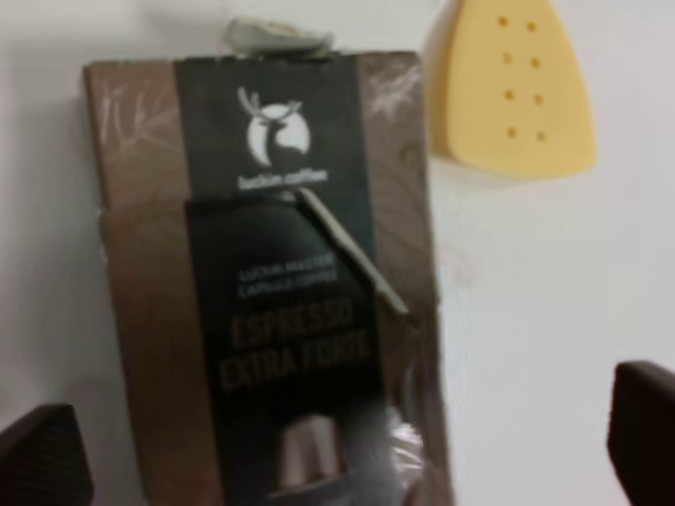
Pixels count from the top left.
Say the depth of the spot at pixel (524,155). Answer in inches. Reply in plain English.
The distance between the camera and the spot at pixel (524,155) comes out to 9.9 inches.
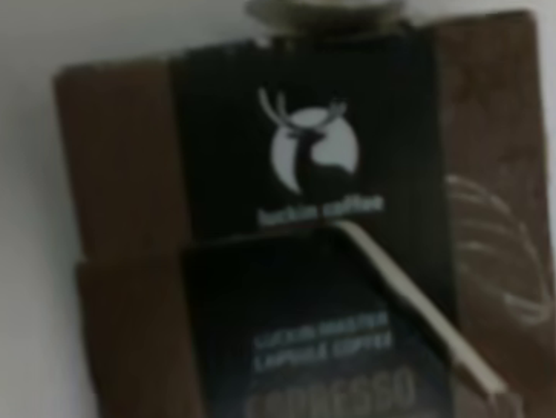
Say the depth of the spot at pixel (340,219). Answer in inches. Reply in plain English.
The distance between the camera and the spot at pixel (340,219) comes out to 5.2 inches.
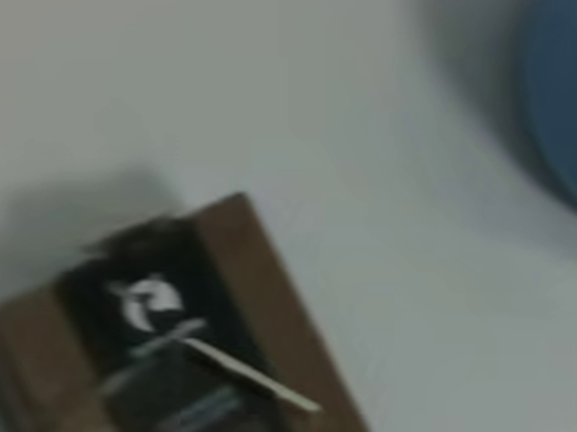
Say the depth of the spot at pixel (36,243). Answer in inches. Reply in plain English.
The distance between the camera and the spot at pixel (36,243) comes out to 12.4 inches.
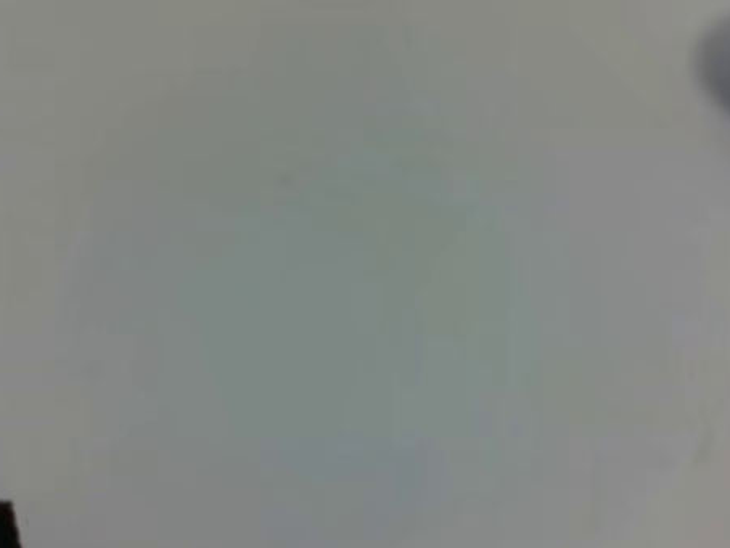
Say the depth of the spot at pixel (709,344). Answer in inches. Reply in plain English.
The distance between the camera and the spot at pixel (709,344) comes out to 16.6 inches.
